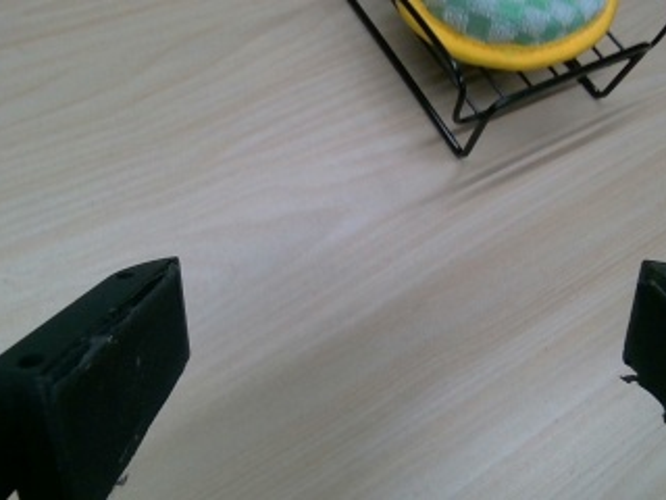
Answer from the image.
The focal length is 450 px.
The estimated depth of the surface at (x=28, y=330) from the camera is 7.6 inches.
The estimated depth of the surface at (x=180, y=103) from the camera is 9.5 inches.
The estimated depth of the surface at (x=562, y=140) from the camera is 9.9 inches.
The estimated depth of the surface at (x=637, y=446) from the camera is 7.5 inches.
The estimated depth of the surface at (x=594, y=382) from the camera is 7.9 inches.
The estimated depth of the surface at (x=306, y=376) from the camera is 7.6 inches.
